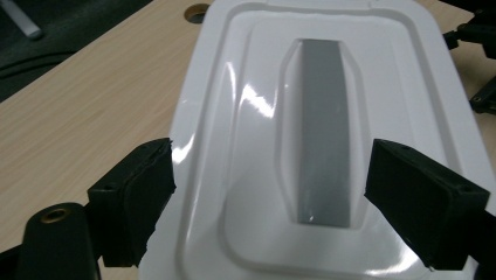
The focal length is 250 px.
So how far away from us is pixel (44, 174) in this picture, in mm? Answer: 278 mm
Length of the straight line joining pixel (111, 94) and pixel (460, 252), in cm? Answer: 36.0 cm
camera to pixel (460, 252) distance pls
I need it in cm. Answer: 6.7 cm
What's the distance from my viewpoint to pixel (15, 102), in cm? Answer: 32.6 cm
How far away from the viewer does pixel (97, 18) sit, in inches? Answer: 54.4 in
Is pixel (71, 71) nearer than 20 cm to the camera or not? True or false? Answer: false
